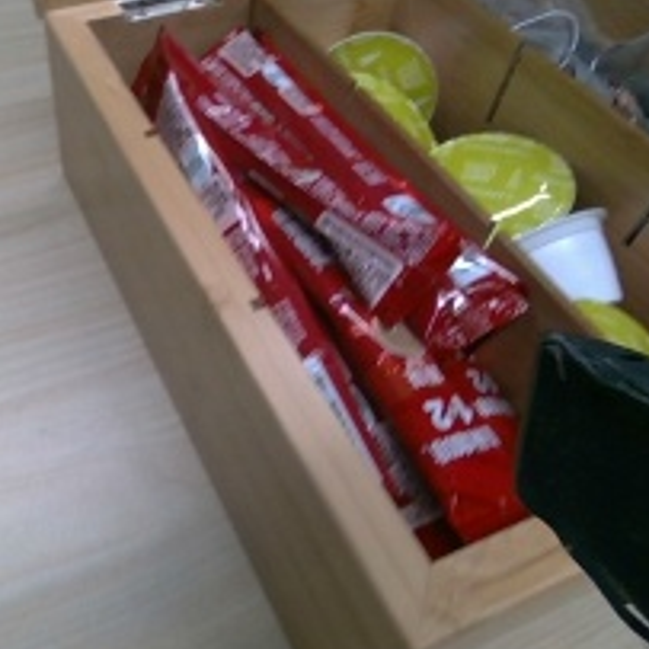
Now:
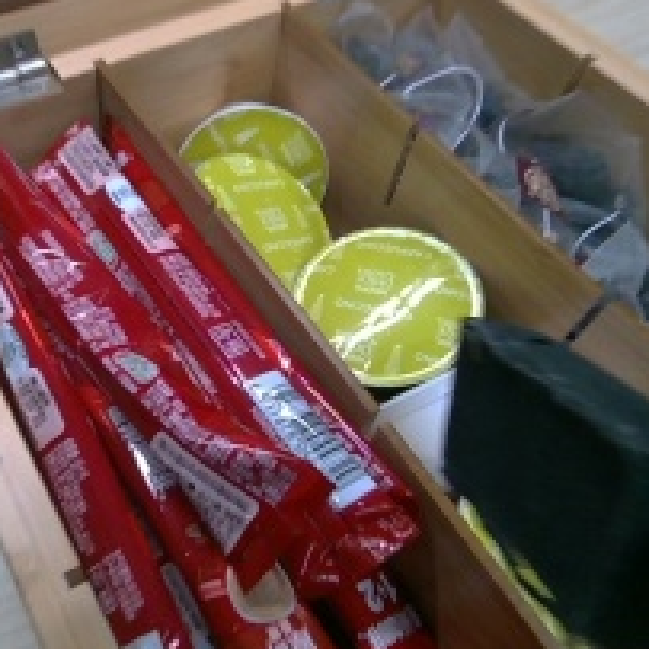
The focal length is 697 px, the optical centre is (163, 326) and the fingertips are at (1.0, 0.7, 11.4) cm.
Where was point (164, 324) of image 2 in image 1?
[316, 161]
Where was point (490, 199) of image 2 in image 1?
[587, 98]
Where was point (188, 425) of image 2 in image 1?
[348, 206]
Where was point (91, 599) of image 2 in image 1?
[270, 319]
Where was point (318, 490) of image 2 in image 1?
[453, 254]
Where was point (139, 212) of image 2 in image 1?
[291, 88]
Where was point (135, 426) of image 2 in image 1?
[298, 219]
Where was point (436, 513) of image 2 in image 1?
[545, 298]
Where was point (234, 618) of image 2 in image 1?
[379, 349]
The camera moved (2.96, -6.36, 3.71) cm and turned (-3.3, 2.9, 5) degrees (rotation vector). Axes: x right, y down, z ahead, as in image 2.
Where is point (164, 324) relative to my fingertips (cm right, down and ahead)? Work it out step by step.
Same point in image 1: (316, 161)
Lens distortion: small
Without the rotation = (316, 161) rotated by (3.3, -2.9, -5) degrees = (265, 108)
Parallax in y = 108 - 324 = -216 px
Pixels from centre = 108 - 326 = -218 px
Depth = (focal length · move down - pixels from centre · move ahead) / parallax = (697 · (-6.36) - (-218) · 3.71) / (-216) = (-4432.92 - (-808.78)) / (-216) = -3624.14 / (-216) = 16.8 cm
Right of the camera = (x - centre x) · depth / focal length = (164 - 163) · 16.8 / 697 = 0.0 cm
Down from the camera = (y - centre y) · depth / focal length = (324 - 326) · 16.8 / 697 = 0.0 cm
Offset = (right, down, depth) - fingertips = (0.0, 0.0, 16.8) - (1.0, 0.7, 11.4) = (-1.0, -0.7, 5.4) cm
Between the fingers? no
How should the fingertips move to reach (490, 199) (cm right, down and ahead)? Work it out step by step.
Same point in image 1: (587, 98)
Lens distortion: small
Without the rotation = (587, 98) rotated by (3.3, -2.9, -5) degrees = (526, 25)
Parallax in y = 25 - 199 = -174 px
Pixels from centre = 25 - 326 = -301 px
Depth = (focal length · move down - pixels from centre · move ahead) / parallax = (697 · (-6.36) - (-301) · 3.71) / (-174) = (-4432.92 - (-1116.71)) / (-174) = -3316.21 / (-174) = 19.1 cm
Right of the camera = (x - centre x) · depth / focal length = (490 - 163) · 19.1 / 697 = 9.0 cm
Down from the camera = (y - centre y) · depth / focal length = (199 - 326) · 19.1 / 697 = -3.5 cm
Offset = (right, down, depth) - fingertips = (9.0, -3.5, 19.1) - (1.0, 0.7, 11.4) = (8.0, -4.2, 7.7) cm
Between the fingers? no
